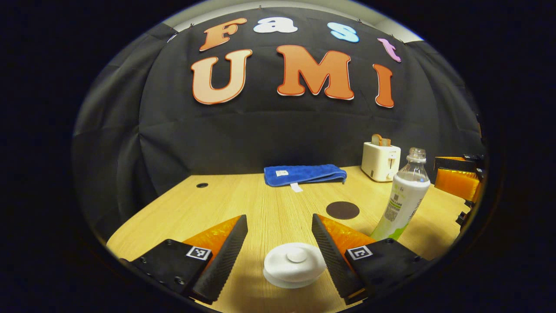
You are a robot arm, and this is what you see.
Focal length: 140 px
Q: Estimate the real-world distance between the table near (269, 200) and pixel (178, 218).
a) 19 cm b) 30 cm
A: b) 30 cm
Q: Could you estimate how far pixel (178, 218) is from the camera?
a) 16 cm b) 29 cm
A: b) 29 cm
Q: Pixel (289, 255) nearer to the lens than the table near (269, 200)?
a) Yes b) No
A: a) Yes
